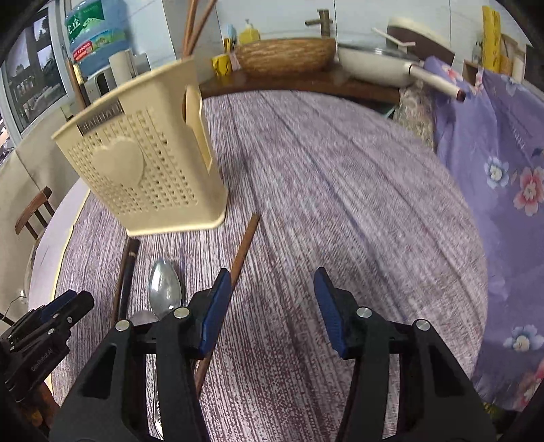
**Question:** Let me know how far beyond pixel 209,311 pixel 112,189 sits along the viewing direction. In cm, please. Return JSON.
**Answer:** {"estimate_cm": 7.8}

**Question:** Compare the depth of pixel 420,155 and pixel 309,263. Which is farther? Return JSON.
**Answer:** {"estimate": "pixel 420,155"}

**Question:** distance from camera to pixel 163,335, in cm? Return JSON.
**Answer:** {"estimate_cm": 6.0}

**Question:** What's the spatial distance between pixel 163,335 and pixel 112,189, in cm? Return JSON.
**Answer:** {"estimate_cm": 16.6}

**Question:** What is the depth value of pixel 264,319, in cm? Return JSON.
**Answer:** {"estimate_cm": 14.6}

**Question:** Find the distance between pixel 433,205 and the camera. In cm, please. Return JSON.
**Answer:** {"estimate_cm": 19.2}

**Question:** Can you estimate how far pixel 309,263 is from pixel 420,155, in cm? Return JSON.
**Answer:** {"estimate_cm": 25.2}

